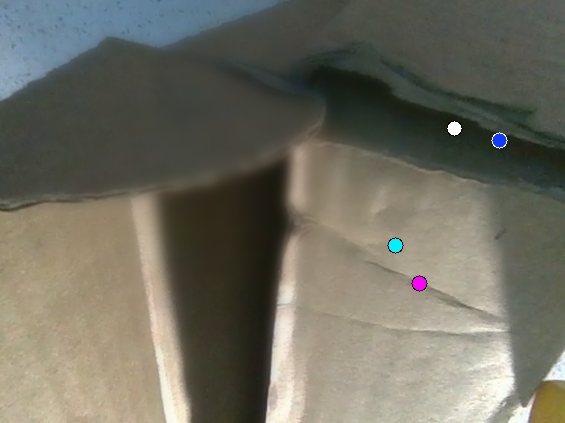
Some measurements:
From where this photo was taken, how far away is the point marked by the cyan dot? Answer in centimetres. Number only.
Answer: 7.8
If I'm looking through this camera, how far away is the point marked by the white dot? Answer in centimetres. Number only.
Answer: 7.5
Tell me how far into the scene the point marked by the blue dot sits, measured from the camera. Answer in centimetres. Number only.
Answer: 7.4
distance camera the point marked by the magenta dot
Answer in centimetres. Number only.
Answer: 8.1
